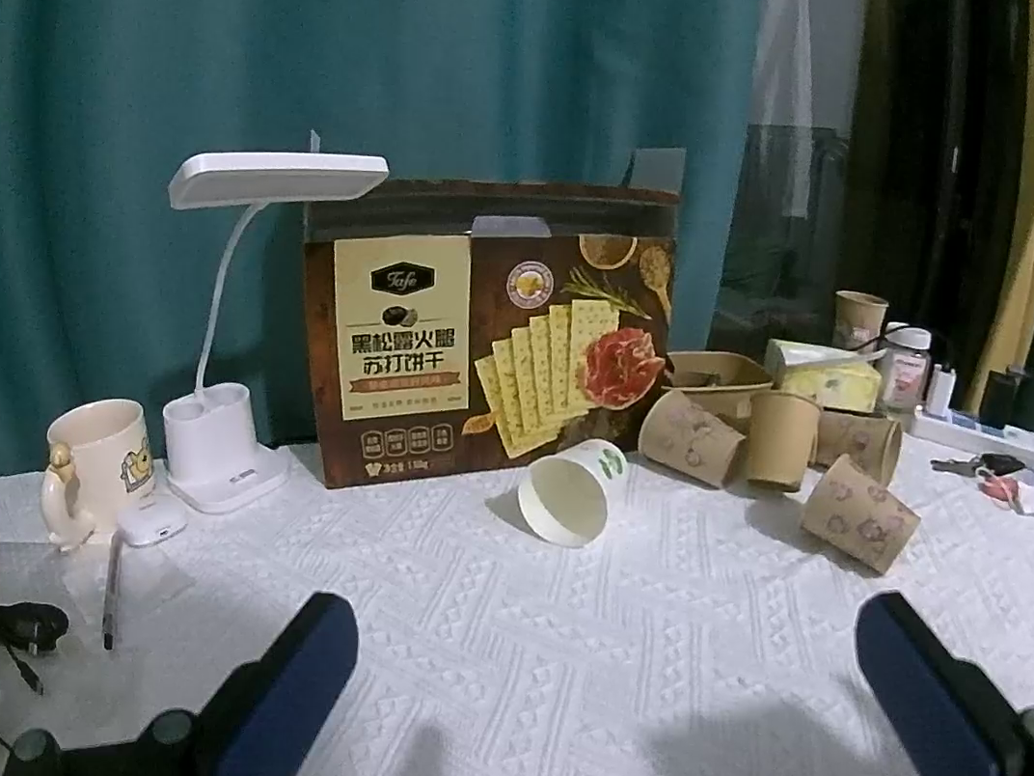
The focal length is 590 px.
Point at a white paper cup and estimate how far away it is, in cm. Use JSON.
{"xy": [570, 492], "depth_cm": 44.2}
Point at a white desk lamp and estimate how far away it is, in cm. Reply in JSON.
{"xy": [216, 461], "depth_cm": 43.4}
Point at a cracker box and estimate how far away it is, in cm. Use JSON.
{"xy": [478, 322], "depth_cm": 47.5}
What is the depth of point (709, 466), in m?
0.521
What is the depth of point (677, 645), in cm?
35.4
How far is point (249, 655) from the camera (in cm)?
29.2
